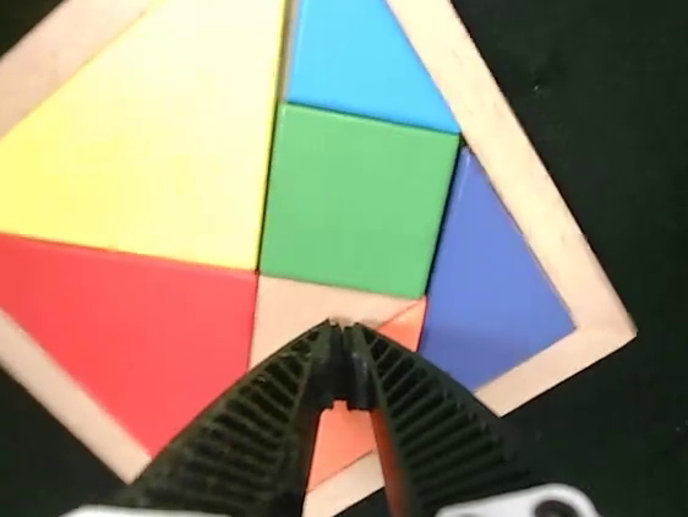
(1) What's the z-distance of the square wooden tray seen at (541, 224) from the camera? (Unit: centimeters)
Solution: It's 11.8 centimeters away.
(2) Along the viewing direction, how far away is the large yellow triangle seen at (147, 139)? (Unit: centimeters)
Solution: Roughly 11.2 centimeters.
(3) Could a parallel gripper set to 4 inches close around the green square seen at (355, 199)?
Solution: Yes
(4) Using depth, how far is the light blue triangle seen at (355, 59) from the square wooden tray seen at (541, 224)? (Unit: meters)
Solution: Just about 0.051 meters.
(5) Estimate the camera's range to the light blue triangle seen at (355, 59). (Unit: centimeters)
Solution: Maybe 10.8 centimeters.
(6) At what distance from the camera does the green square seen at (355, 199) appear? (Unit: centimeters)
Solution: It's 11.5 centimeters away.
